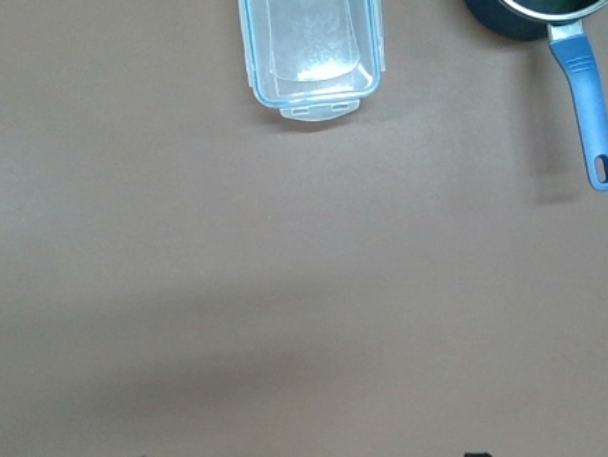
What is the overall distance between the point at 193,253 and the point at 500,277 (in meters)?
0.364

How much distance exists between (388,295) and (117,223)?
0.329 m

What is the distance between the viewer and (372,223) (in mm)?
623

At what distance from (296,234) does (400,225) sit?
0.123m

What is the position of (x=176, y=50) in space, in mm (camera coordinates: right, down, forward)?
(-141, -199, 625)

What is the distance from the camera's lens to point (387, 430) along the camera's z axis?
2.066 ft

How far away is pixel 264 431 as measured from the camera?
0.639 metres

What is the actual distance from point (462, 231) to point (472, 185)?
2.18 inches

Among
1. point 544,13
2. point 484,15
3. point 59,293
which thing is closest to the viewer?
point 544,13

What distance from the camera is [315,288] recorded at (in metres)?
0.629

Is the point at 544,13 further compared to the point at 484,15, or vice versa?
the point at 484,15

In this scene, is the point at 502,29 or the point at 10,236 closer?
the point at 502,29

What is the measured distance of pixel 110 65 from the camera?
0.630m

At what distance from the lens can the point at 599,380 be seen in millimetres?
614

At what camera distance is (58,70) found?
63.4 centimetres

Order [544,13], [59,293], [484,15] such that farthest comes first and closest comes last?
1. [59,293]
2. [484,15]
3. [544,13]

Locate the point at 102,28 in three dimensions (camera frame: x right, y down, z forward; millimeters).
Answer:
(-224, -222, 628)

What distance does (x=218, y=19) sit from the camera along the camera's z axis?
2.038 feet

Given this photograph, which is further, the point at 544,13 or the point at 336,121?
the point at 336,121

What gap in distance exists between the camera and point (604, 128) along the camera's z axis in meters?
0.513

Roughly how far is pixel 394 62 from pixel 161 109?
0.269 meters

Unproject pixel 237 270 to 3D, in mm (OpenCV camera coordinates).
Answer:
(-78, 50, 633)

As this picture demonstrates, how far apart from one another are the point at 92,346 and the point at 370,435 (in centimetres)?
35.3
